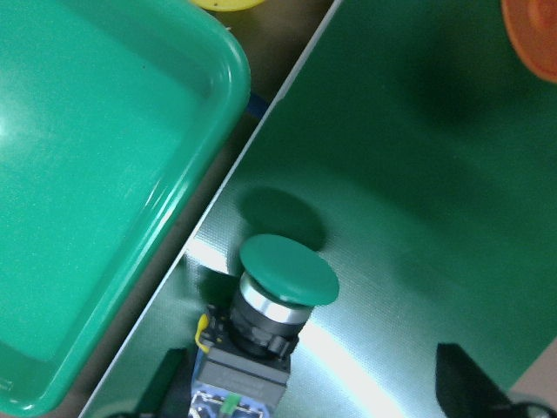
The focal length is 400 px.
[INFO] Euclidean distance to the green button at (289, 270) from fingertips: 4.1 centimeters
